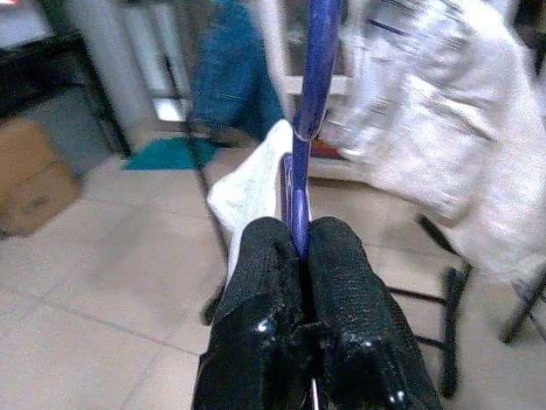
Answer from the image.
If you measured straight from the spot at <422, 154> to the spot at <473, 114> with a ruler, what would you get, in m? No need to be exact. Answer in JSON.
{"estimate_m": 0.10}
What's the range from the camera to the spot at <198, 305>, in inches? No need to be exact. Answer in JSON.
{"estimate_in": 42}
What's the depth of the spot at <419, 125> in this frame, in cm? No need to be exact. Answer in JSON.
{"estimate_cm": 58}
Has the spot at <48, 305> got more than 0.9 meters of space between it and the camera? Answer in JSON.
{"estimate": true}
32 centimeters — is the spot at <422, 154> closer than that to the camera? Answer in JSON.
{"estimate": false}
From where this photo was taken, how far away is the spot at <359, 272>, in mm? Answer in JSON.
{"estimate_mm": 69}
